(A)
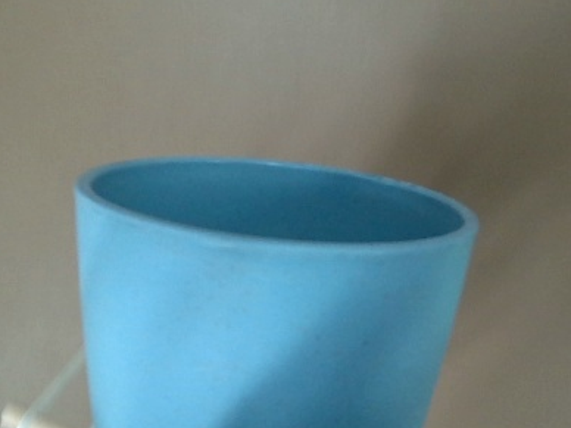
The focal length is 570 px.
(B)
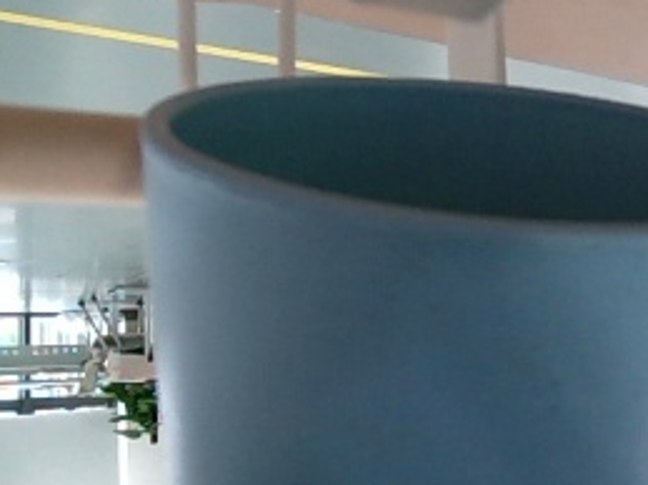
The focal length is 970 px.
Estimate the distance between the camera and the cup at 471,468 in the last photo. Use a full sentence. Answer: The distance from the camera to the cup at 471,468 in the last photo comes out to 8.8 cm.
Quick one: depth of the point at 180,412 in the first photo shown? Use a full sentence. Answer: The scene depth at the point at 180,412 in the first photo shown is 9.6 cm.
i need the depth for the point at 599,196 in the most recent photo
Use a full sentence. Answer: Relative to the camera, the point at 599,196 in the most recent photo sits at a depth of 13.5 cm.
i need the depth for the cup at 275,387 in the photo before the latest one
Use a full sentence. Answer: From the lens, the cup at 275,387 in the photo before the latest one is about 9.2 cm away.
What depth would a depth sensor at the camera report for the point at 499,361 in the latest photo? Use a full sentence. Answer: The distance between the lens and the point at 499,361 in the latest photo is 8.3 cm.
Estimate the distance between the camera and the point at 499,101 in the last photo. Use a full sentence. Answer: The scene depth at the point at 499,101 in the last photo is 13.6 cm.
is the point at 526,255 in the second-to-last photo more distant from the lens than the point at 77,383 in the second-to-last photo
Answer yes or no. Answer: No.
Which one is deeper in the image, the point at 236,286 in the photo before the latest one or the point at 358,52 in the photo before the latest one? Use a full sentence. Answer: Ranking the point at 358,52 in the photo before the latest one and the point at 236,286 in the photo before the latest one by depth, the farther comes out as the point at 358,52 in the photo before the latest one.
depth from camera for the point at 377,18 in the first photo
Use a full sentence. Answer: The camera is separated from the point at 377,18 in the first photo by 38.8 cm.
